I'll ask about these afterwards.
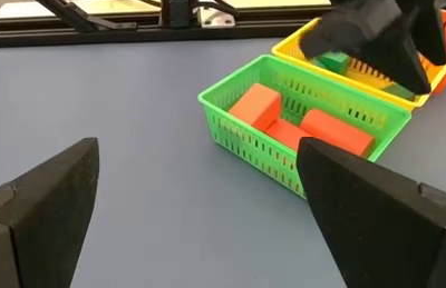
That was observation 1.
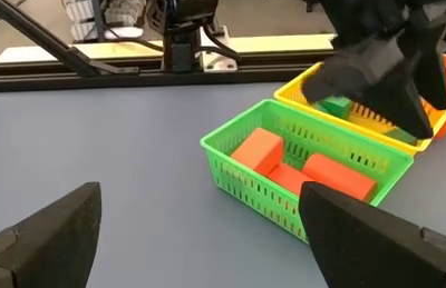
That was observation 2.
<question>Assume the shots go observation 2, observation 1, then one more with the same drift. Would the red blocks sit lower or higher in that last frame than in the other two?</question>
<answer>higher</answer>
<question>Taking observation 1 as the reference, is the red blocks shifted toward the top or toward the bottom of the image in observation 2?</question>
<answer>toward the bottom</answer>
